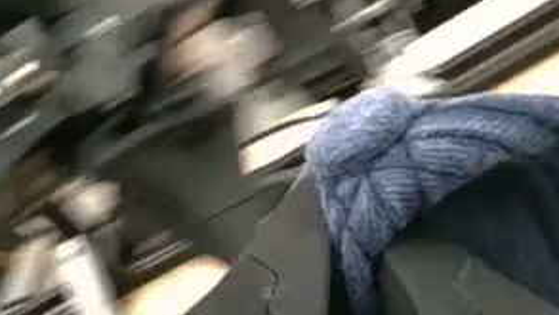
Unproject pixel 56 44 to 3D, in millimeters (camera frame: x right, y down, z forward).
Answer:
(-95, -48, 257)

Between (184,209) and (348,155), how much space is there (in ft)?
0.574

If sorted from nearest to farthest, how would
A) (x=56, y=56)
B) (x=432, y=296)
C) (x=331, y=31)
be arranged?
(x=432, y=296) < (x=56, y=56) < (x=331, y=31)

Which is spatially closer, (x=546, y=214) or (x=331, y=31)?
(x=546, y=214)

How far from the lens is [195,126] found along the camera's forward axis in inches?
10.11

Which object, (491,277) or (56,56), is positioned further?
(56,56)

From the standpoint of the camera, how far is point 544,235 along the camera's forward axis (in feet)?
0.307

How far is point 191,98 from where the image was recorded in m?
0.254

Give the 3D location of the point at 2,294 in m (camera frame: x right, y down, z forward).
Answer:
(-0.390, 0.192, 0.883)

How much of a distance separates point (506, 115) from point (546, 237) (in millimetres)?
19

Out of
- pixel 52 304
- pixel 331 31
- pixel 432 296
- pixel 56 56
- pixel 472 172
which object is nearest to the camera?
pixel 432 296

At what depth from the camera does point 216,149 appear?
26.3 centimetres

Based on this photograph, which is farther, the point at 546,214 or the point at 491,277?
the point at 546,214

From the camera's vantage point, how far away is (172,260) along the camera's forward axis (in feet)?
2.539

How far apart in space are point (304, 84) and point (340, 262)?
0.575 metres

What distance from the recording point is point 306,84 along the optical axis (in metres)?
0.655

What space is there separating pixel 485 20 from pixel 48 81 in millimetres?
608

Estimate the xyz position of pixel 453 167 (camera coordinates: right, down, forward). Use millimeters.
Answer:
(24, 1, 88)

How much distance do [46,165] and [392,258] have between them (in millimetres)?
217

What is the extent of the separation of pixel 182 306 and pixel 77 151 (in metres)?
0.475

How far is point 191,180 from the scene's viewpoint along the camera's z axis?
25.6 cm

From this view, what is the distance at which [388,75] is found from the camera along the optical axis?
29.15 inches

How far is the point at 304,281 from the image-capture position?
6.9 centimetres
